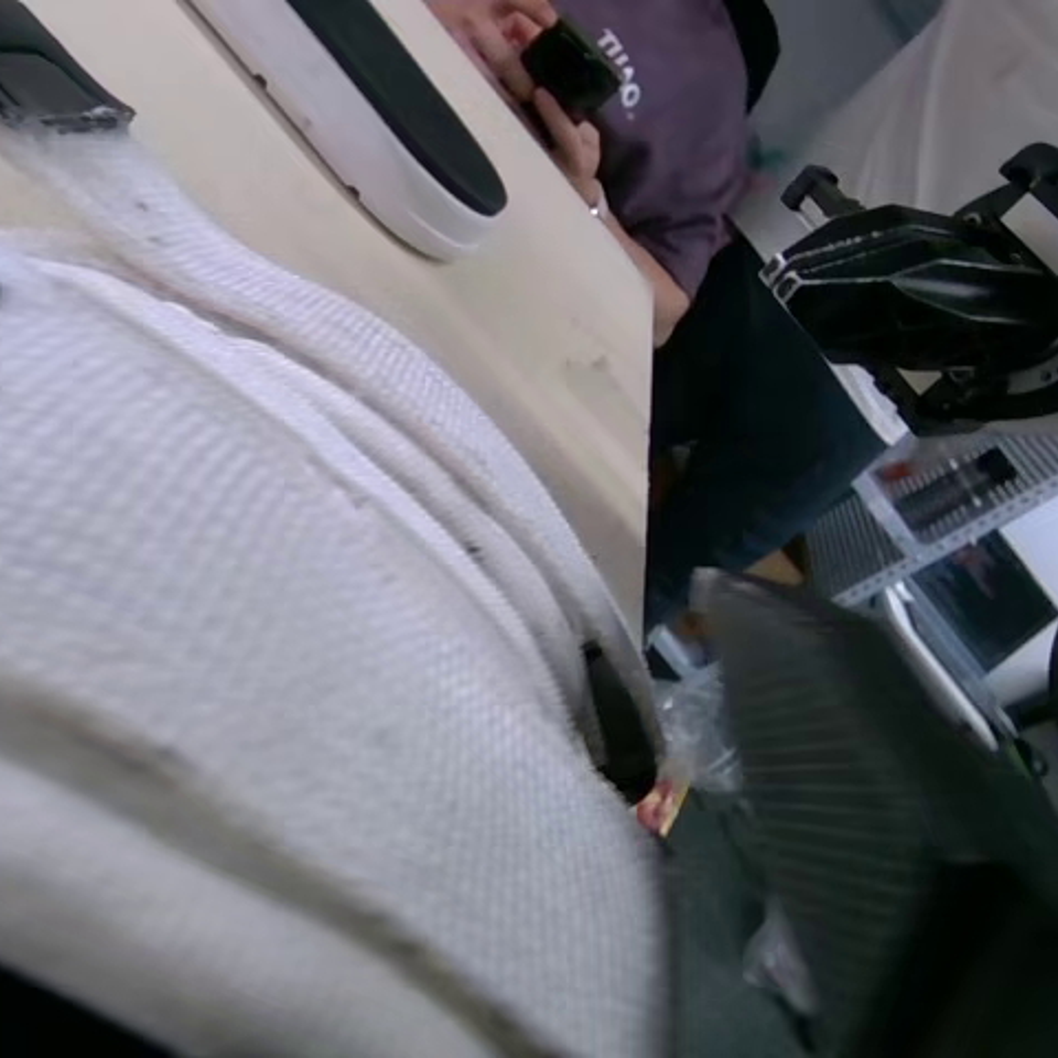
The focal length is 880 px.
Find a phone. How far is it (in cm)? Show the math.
Position in the image: (569, 67)
Edges: (550, 92), (597, 45)
Apparent size = √((597 - 550)² + (92 - 45)²) = 66 px
Physical size ≈ 5.5 cm
Distance = focal length · physical size / apparent size = 880 · 5.5 / 66 = 73.3 cm
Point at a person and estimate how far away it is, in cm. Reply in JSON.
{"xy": [646, 113], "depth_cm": 94.8}
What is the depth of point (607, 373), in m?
0.424
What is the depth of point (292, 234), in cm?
25.0
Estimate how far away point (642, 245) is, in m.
1.010
